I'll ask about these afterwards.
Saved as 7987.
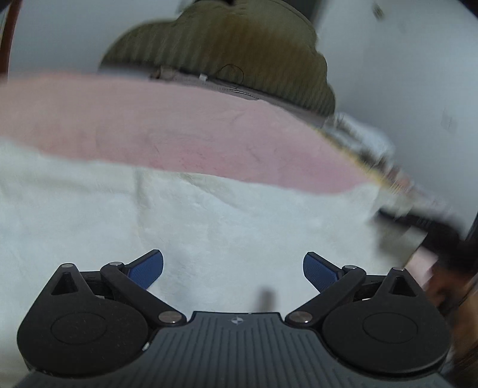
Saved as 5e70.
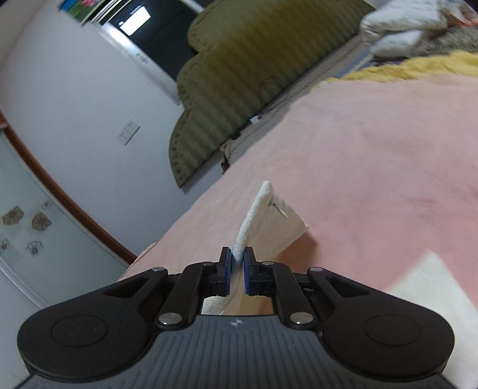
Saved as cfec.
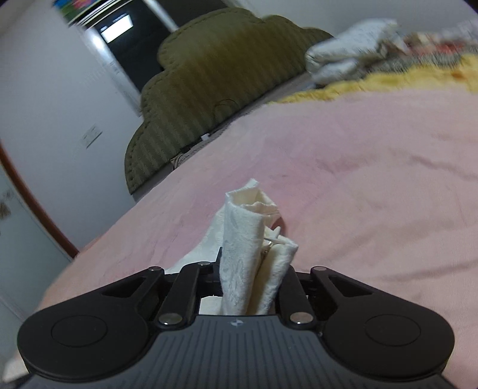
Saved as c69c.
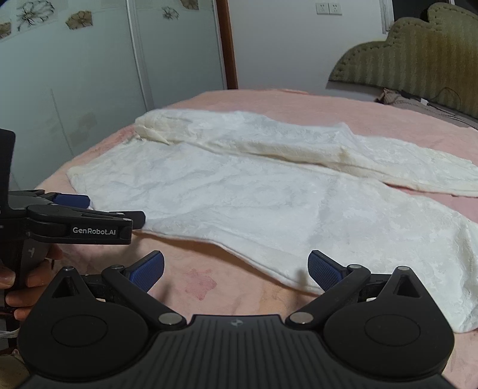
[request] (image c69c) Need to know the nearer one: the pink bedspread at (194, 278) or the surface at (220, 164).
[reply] The pink bedspread at (194, 278)
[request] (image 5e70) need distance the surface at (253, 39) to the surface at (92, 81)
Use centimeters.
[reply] 118.3 cm
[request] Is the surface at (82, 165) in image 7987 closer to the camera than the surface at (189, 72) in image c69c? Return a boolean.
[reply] True
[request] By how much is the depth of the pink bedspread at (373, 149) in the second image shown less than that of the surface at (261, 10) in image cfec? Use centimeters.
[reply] 100.6 cm
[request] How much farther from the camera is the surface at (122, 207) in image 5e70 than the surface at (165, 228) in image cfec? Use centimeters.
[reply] 121.0 cm
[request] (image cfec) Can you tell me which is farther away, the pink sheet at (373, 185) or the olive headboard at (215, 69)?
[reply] The olive headboard
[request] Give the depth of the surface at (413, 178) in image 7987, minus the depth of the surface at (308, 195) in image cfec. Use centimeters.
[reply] 117.3 cm
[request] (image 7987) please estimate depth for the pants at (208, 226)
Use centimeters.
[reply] 20.0 cm
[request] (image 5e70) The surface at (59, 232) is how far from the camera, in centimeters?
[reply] 126.5 cm
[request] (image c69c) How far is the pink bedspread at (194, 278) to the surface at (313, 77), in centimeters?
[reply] 164.7 cm
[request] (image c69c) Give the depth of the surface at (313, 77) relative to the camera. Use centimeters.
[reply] 139.4 cm
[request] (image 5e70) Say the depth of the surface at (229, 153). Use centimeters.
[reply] 115.8 cm
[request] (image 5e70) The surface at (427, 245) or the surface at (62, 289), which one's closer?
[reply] The surface at (427, 245)
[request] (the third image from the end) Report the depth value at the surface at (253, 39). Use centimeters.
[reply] 109.8 cm
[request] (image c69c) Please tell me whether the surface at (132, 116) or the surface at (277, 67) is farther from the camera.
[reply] The surface at (277, 67)
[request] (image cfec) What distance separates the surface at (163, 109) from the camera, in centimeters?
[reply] 135.7 cm
